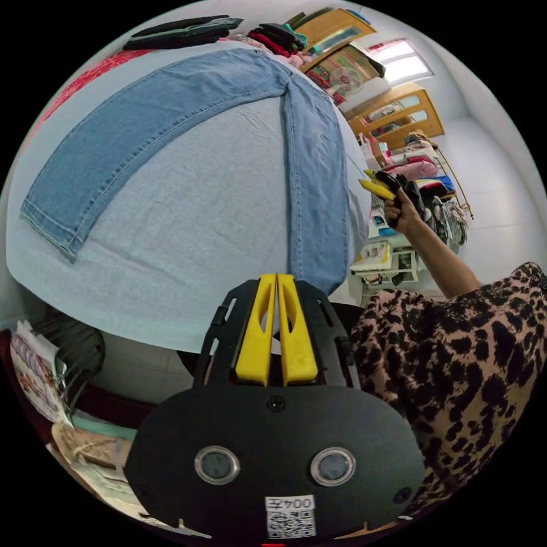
Operator: Estimate how far from the lens the spot at [188, 239] is. A rough figure will do. Answer in a sentence.
Robot: The depth is 16 cm.
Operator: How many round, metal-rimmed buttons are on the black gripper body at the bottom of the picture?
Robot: There are two round, metal-rimmed buttons.
Operator: distance from the spot at [188, 239] to the point at [239, 293]? A rough figure will do. Tell me briefly.
Robot: About 10 cm, straight-line.
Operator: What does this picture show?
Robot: A fisheye view from a black gripper with yellow jaws shows blue denim trousers spread out on a pale cloth-covered surface, with a person in a leopard-print top holding another yellow-jawed tool in a cluttered room.
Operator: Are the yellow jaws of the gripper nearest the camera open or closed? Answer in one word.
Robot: Closed
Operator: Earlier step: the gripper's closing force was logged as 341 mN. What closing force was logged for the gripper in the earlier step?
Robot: 341 mN
Operator: camera to the point at [306, 364] distance pls
A rough figure will do. Answer in a sentence.
Robot: Its depth is about 6 cm.
